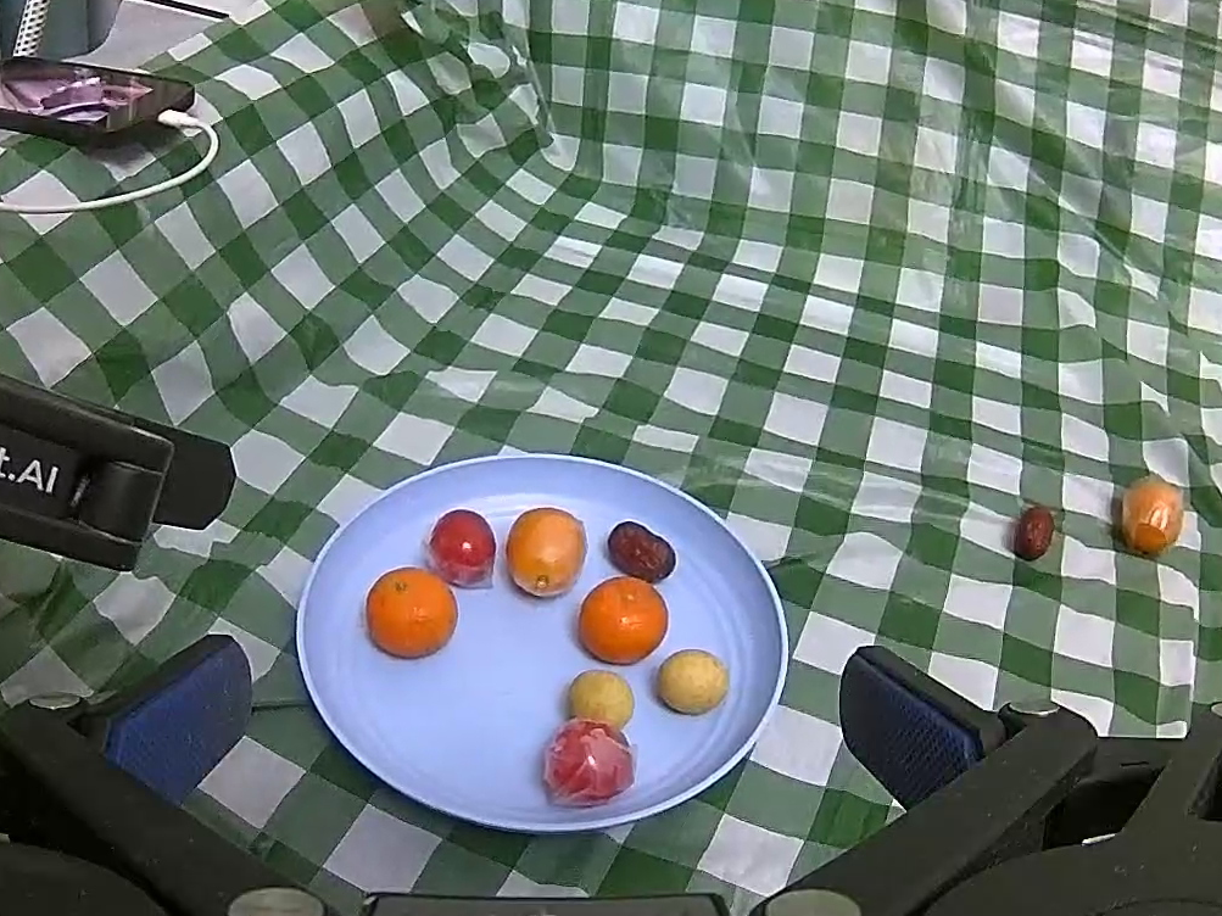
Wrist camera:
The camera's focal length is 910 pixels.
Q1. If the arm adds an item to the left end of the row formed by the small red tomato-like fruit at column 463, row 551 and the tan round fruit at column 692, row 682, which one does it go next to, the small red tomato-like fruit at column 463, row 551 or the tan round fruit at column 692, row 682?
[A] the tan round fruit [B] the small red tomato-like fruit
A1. [B]

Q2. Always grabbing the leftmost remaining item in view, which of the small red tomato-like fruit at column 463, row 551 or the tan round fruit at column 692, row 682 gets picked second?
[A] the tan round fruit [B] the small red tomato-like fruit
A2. [A]

